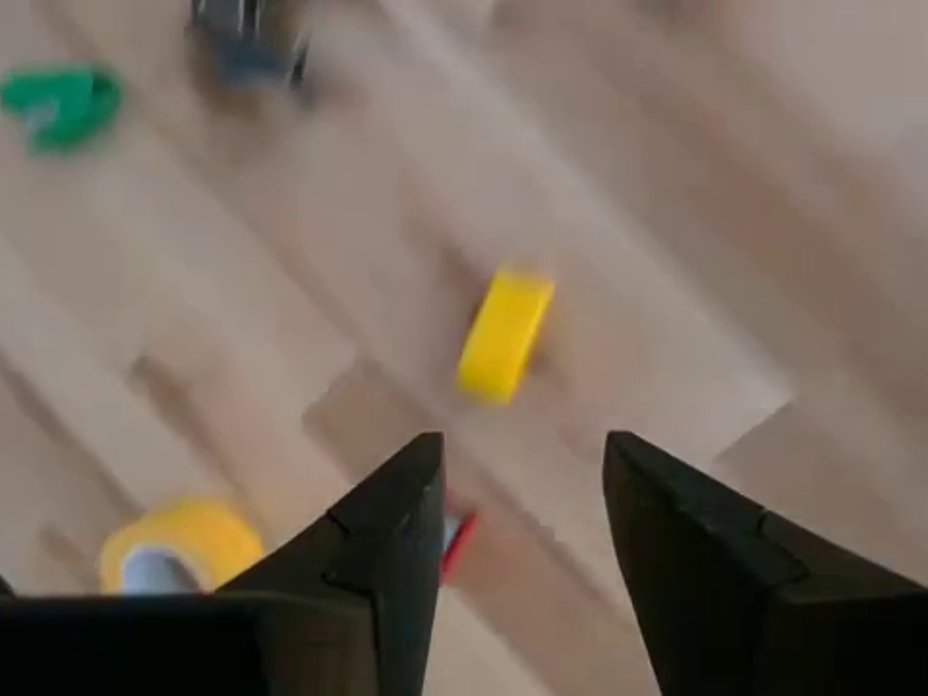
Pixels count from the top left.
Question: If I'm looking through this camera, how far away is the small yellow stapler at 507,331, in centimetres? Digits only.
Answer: 18

